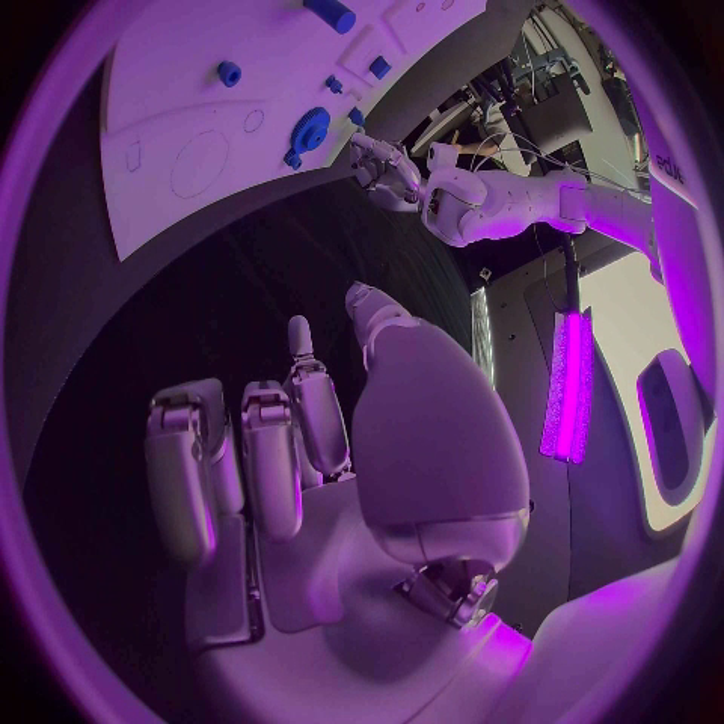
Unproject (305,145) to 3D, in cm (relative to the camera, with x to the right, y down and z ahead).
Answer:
(-6.9, -23.3, 21.0)

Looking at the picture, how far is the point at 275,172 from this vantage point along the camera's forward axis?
0.24 m

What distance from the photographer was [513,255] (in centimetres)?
219.1

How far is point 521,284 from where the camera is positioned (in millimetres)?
2056

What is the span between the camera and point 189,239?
0.20 meters

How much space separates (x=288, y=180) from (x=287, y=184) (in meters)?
0.01

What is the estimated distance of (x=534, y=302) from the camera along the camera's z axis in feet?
5.83

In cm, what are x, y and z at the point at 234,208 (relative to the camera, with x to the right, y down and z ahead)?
(-18.2, -18.3, 23.9)

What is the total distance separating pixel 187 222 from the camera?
0.17 meters

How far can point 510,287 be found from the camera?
2.18 meters

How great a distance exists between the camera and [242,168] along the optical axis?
17.6 cm

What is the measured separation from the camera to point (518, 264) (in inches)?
87.30

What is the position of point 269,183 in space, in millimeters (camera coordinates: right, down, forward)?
(-142, -233, 265)
